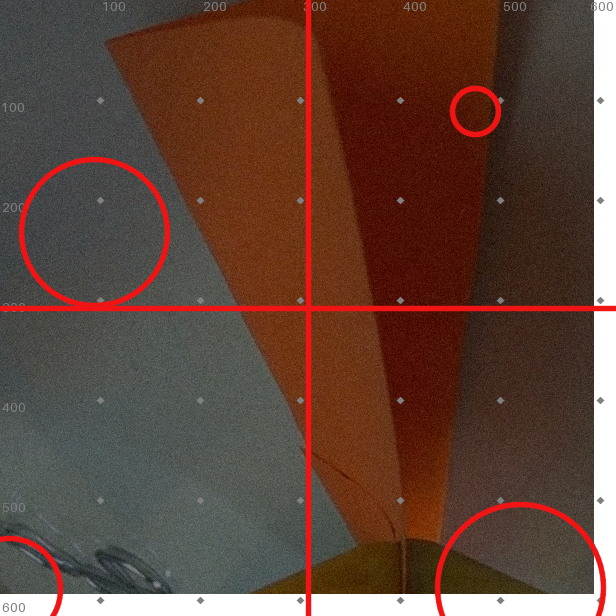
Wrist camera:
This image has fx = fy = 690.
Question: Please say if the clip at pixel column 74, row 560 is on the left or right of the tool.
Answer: left

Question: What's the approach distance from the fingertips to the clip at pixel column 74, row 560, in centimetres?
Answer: approximately 24.3 cm

